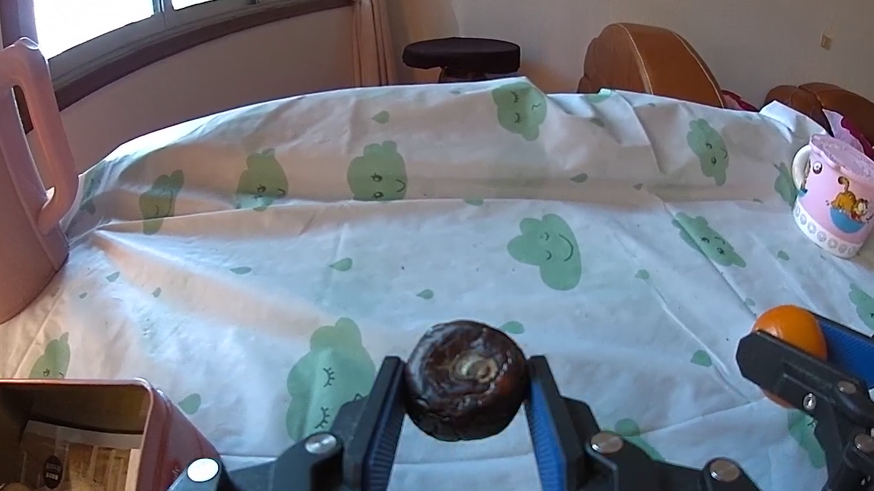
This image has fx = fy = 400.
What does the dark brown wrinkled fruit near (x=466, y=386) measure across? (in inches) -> 1.4in or so.
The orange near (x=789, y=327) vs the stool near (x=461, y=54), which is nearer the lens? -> The orange is in front.
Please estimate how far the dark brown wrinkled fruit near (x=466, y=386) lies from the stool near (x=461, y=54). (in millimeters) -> Somewhere around 1924mm.
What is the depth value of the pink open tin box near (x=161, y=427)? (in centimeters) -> I'd say 9.9cm.
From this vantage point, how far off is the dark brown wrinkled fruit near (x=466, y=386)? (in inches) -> Roughly 4.1in from the viewpoint.
